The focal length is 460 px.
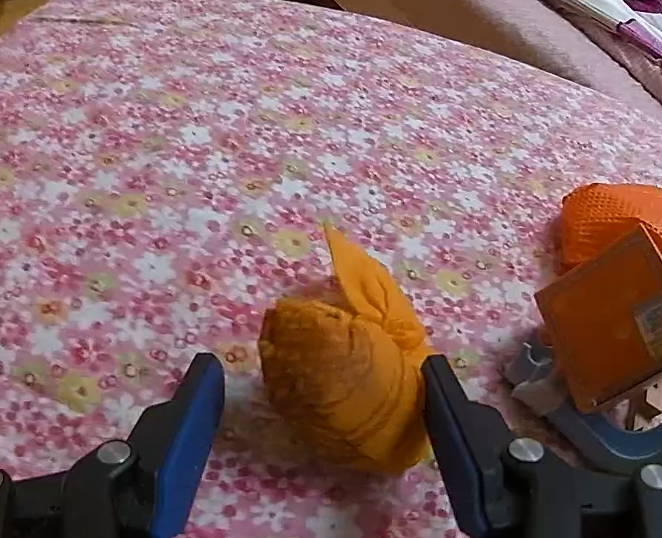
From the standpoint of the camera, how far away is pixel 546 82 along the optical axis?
0.297 m

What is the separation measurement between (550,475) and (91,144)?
0.190m

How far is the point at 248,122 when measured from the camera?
0.632ft

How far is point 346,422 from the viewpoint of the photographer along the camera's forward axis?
100 mm

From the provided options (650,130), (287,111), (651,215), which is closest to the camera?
(651,215)

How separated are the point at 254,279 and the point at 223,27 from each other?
6.99 inches

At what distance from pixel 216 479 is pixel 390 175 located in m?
0.137

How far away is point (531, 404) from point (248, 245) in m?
0.108

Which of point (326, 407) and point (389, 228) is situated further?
point (389, 228)

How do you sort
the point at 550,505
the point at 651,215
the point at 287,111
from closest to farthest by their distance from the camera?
the point at 550,505 < the point at 651,215 < the point at 287,111

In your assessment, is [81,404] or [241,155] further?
[241,155]

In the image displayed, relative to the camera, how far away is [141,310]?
0.428 feet

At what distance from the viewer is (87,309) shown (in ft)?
0.412

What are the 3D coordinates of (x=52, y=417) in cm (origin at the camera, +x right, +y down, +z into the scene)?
(-7.6, 4.2, 10.4)

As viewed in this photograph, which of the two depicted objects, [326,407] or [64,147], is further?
[64,147]

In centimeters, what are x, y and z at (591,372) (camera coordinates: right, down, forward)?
(7.7, 3.1, 11.7)

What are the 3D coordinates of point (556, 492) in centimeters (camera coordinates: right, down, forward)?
(3.9, 3.9, 6.5)

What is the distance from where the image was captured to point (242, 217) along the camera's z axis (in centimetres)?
15.9

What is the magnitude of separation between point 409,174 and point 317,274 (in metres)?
0.071

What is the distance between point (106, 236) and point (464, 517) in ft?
0.443

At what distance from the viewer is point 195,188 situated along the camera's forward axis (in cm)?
16.2

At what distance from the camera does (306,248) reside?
15.9 centimetres

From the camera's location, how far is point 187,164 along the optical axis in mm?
169
